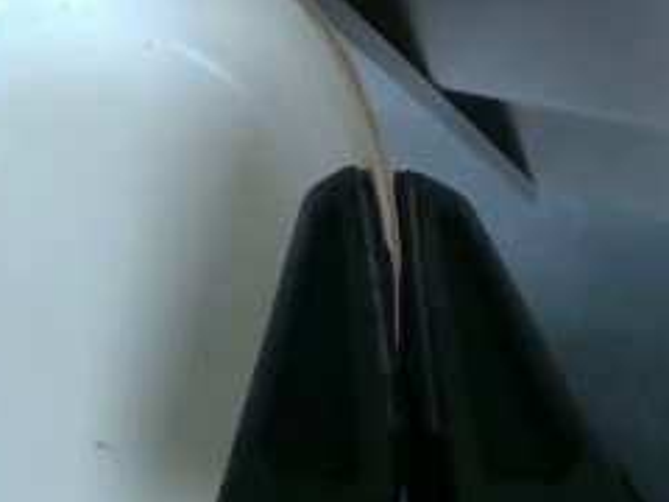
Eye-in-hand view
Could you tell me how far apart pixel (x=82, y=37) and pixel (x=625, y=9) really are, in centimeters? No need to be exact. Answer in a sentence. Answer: A string stretched from pixel (x=82, y=37) to pixel (x=625, y=9) would measure 49 cm.
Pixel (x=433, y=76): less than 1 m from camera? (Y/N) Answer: Y.
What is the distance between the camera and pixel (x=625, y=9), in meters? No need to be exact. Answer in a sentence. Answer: In camera coordinates, pixel (x=625, y=9) has a depth of 0.58 m.
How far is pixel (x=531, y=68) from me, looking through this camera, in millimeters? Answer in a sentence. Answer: Pixel (x=531, y=68) has a depth from the camera of 598 mm.
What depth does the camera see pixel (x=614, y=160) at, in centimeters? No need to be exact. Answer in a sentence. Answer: From the viewpoint of this photo, pixel (x=614, y=160) is 84 cm away.
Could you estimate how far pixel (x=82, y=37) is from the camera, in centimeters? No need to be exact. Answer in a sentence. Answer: The range from the camera to pixel (x=82, y=37) is 16 cm.
